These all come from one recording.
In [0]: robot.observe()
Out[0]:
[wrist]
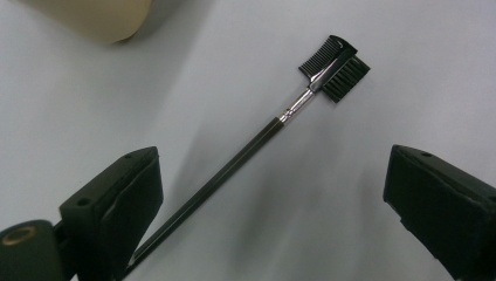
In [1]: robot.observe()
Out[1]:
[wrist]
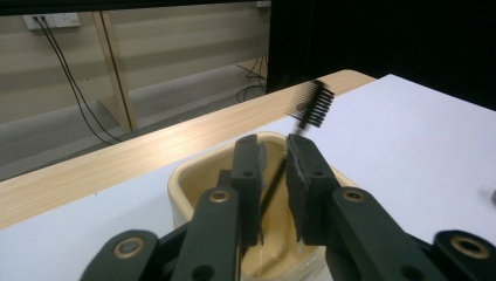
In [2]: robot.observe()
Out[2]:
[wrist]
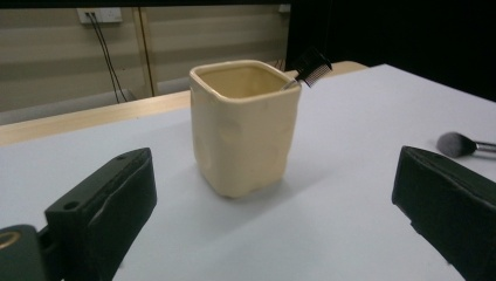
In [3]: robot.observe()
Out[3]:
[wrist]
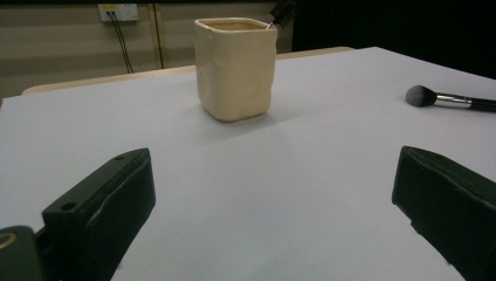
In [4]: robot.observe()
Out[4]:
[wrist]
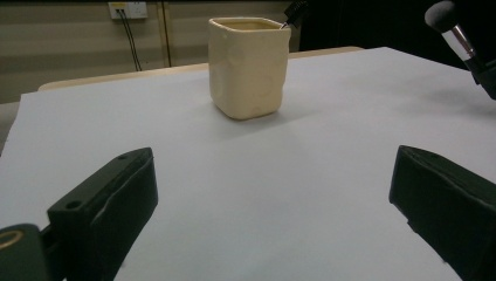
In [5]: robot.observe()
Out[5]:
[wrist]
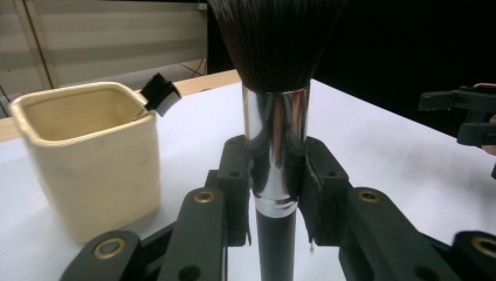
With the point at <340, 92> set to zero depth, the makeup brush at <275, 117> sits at -51.3 centimeters.
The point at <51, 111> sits 20.5 centimeters from the camera.
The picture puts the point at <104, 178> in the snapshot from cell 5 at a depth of 18.4 centimeters.
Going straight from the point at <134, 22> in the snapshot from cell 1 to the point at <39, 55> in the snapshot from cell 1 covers 41.5 centimeters.
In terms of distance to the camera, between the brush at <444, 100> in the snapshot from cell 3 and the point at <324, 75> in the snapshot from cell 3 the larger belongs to the point at <324, 75> in the snapshot from cell 3.
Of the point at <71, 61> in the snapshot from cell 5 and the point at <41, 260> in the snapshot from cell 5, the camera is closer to the point at <41, 260> in the snapshot from cell 5.
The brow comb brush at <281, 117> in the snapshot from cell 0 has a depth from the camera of 12.4 centimeters.
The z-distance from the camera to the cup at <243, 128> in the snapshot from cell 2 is 19.7 centimeters.
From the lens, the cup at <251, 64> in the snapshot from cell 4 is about 28.0 centimeters away.
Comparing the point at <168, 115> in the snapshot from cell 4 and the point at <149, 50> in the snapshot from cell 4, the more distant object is the point at <149, 50> in the snapshot from cell 4.
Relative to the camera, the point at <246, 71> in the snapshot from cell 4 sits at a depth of 28.3 centimeters.
